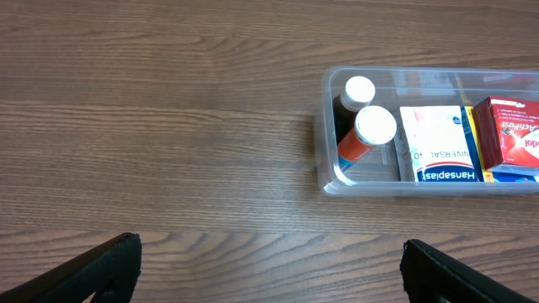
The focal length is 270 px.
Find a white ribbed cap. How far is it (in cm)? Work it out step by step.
Pixel: (360, 91)
Opposite edges: (350, 109), (366, 77)
Size in pixels = √((366 − 350)² + (109 − 77)²) = 36 px
Actual size ≈ 3.4 cm
Depth = focal length × actual size ÷ size in pixels = 270 × 3.4 ÷ 36 = 25.5 cm
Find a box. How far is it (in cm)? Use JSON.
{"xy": [506, 117], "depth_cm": 31.9}
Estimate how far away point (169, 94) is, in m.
0.37
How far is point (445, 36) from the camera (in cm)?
44.4
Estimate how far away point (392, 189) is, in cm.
25.0
